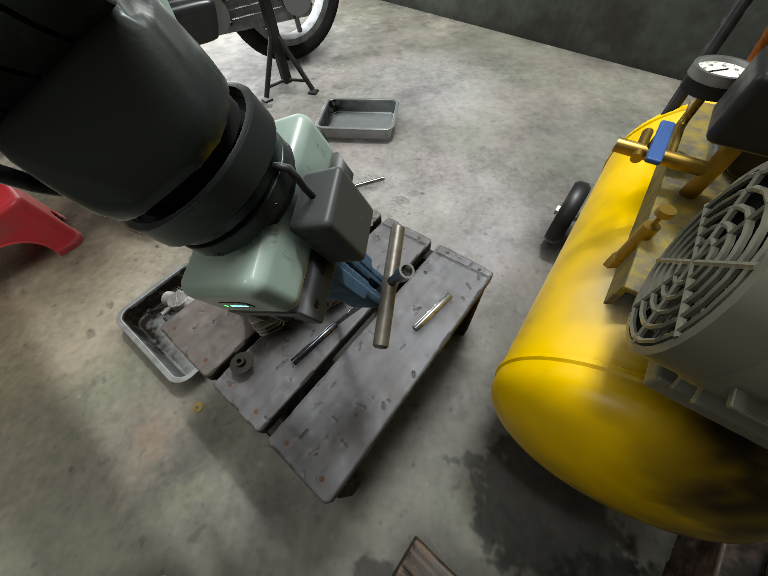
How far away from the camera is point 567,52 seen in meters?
1.24

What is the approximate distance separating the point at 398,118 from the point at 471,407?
0.93 metres

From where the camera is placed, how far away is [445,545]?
418mm

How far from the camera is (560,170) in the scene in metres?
0.84

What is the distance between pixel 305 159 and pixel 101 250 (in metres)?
0.90

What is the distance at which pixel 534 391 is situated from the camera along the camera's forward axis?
287 mm

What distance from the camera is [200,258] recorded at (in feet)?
0.44

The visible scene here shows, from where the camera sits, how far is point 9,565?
428 millimetres

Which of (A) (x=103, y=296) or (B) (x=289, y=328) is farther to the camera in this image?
(A) (x=103, y=296)

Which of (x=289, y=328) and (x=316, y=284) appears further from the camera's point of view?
(x=289, y=328)

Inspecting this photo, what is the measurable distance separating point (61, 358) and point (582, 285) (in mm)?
904

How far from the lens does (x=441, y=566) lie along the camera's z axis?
37.7 centimetres

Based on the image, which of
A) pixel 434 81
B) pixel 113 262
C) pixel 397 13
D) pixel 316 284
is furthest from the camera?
pixel 397 13

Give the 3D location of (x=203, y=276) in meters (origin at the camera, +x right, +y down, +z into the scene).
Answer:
(-0.077, -0.005, 0.129)

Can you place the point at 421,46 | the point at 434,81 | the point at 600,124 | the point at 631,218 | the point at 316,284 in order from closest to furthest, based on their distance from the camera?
the point at 316,284 < the point at 631,218 < the point at 600,124 < the point at 434,81 < the point at 421,46

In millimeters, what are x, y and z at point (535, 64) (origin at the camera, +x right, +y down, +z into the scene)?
(597, -881, 1197)

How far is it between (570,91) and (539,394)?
1230 mm

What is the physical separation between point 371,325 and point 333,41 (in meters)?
1.59

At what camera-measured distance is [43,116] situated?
3.18 inches

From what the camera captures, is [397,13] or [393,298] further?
[397,13]

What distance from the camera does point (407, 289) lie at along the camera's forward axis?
16.70 inches

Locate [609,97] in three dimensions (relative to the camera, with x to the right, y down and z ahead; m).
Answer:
(0.770, -0.651, 1.037)

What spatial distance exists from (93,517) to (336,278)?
599 mm
